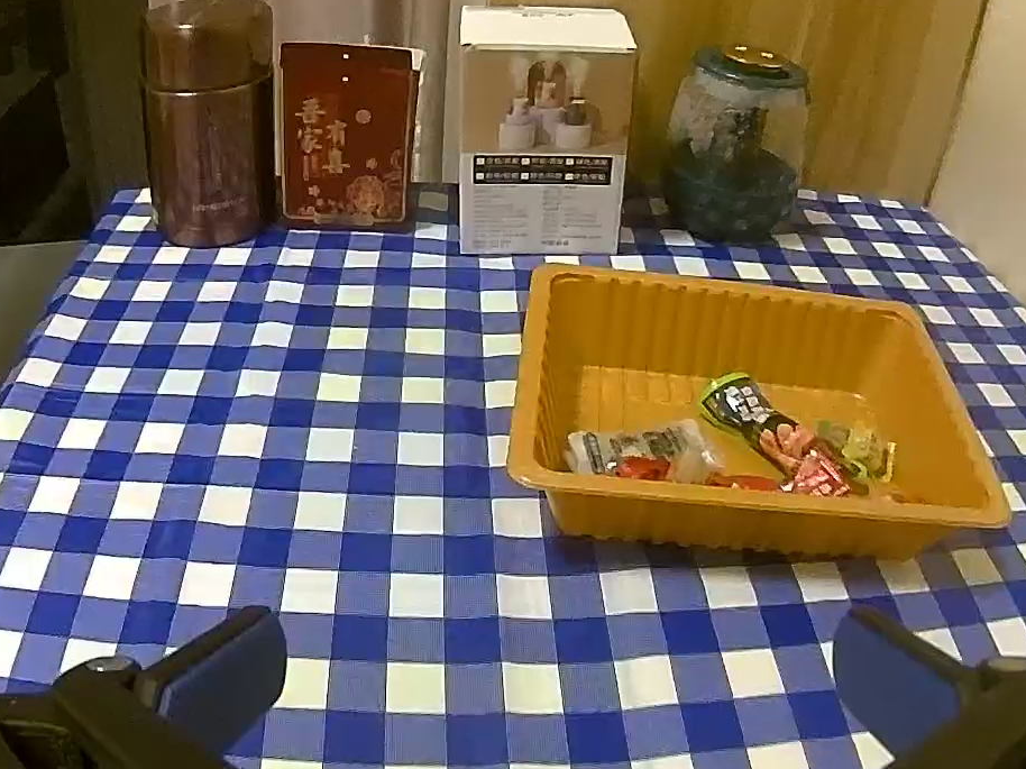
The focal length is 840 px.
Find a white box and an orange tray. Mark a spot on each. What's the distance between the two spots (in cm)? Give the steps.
White box: pixel (541, 78), depth ≈ 59.1 cm
Orange tray: pixel (616, 351), depth ≈ 57.1 cm
Offset in the image plane ≈ 21.4 cm
Depth offset = 59.1 − 57.1 = 2.0 cm
Total distance = √(offset in the image plane² + depth offset²) = √(21.4² + 2.0²) = 21.5 cm
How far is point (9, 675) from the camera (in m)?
0.331
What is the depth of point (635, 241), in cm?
71.9
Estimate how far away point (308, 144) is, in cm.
63.5
